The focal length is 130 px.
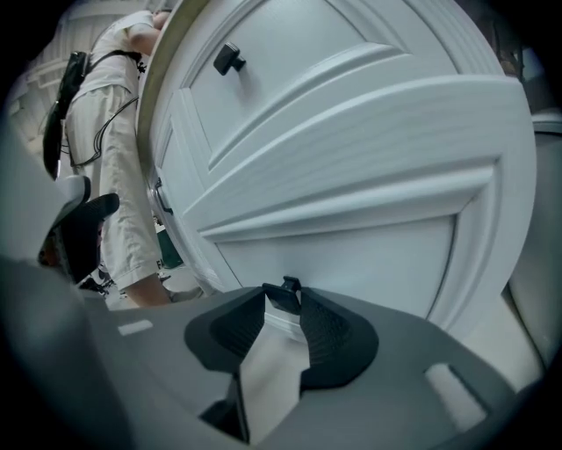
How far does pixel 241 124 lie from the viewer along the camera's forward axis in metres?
0.11

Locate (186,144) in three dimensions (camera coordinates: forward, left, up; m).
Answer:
(0.166, 0.152, 0.125)

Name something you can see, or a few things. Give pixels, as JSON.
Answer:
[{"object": "small black drawer knob", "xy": [288, 286]}]

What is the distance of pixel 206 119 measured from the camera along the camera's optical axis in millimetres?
126

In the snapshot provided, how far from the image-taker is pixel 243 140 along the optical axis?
0.357 feet

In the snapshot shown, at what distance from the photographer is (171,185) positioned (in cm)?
27.6

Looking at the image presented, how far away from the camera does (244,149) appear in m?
0.11

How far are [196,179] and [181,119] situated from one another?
10.5cm

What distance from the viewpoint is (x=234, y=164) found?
5.06 inches

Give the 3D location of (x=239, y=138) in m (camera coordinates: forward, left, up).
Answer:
(0.112, 0.041, 0.082)

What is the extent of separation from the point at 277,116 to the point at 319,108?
32mm

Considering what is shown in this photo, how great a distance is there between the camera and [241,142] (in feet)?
0.37

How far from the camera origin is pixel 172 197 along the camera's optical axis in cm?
30.4

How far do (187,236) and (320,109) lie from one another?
0.44m
